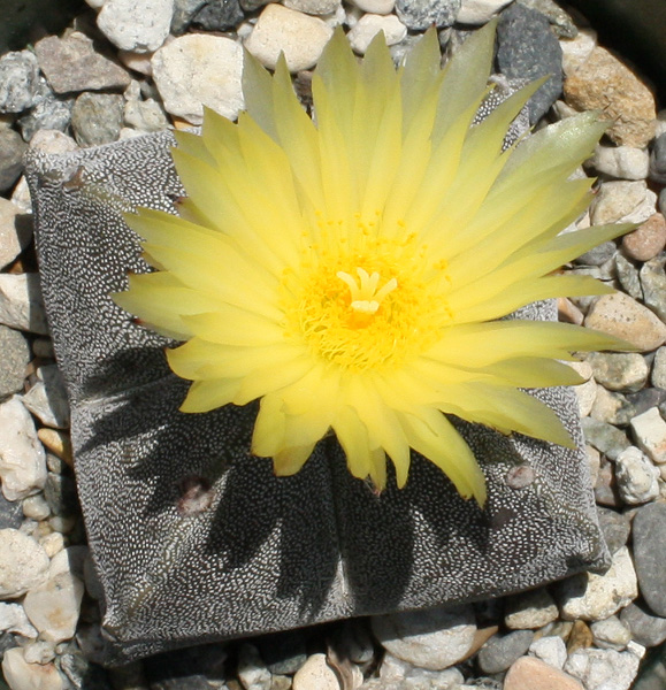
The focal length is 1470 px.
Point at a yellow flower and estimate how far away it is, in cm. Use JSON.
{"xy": [374, 261], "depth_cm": 19.0}
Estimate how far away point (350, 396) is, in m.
0.179
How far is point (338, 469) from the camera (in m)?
0.190
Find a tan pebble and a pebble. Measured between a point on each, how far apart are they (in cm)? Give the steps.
Tan pebble: pixel (613, 98), depth ≈ 23.4 cm
Pebble: pixel (428, 635), depth ≈ 21.8 cm
Difference across the image ≈ 8.8 cm
Depth difference = 23.4 - 21.8 = 1.6 cm
Distance = √(difference across the image² + depth difference²) = √(8.8² + 1.6²) = 8.9 cm
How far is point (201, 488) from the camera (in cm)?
18.8
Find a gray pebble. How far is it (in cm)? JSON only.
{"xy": [504, 650], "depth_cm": 22.1}
